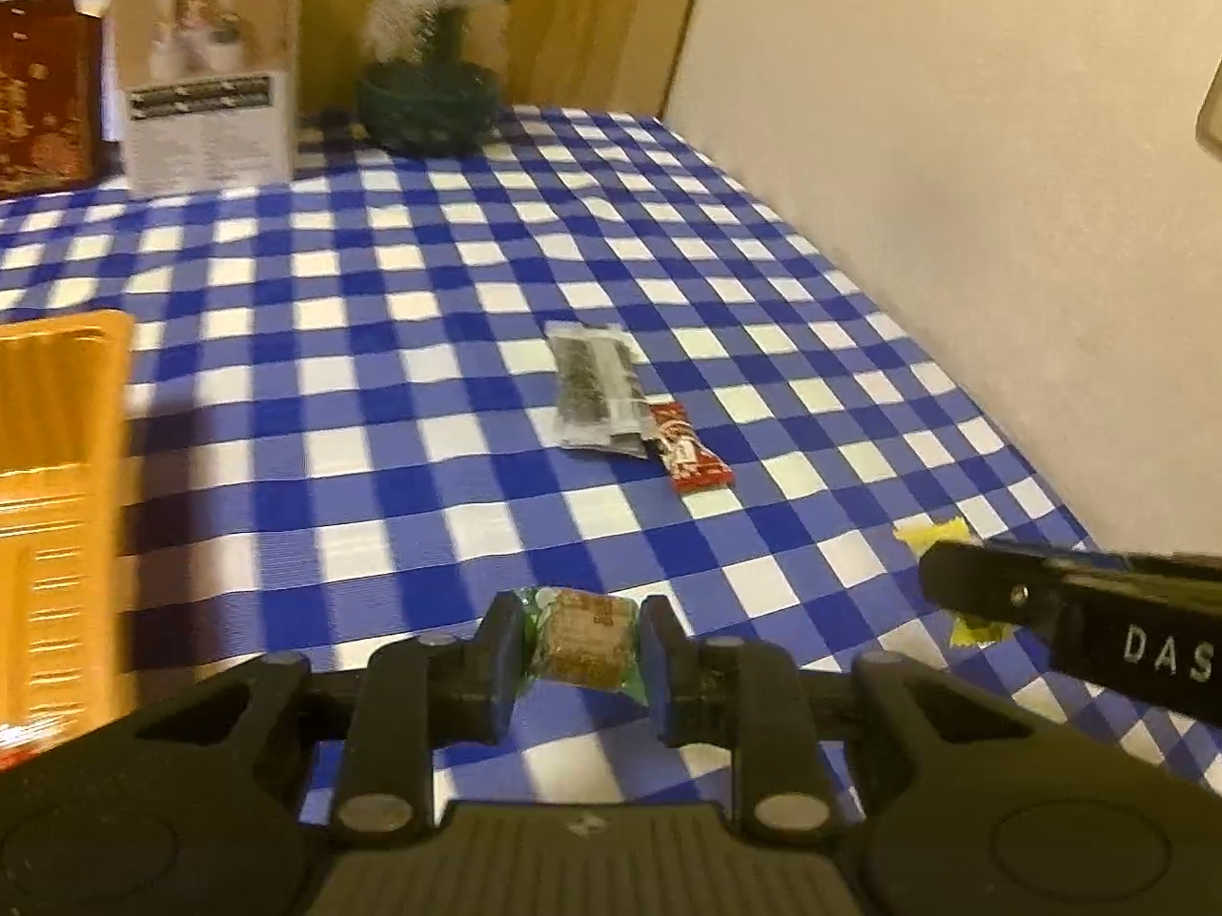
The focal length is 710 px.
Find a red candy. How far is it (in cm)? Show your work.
Location: (690, 463)
Edges: (650, 410), (709, 487)
Size in pixels = √((709 - 650)² + (487 - 410)²) = 97 px
True size ≈ 4.9 cm
Distance = focal length × true size / size in pixels = 710 × 4.9 / 97 = 35.9 cm
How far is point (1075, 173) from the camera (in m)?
0.341
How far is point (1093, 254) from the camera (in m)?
0.343
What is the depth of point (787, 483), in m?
0.353
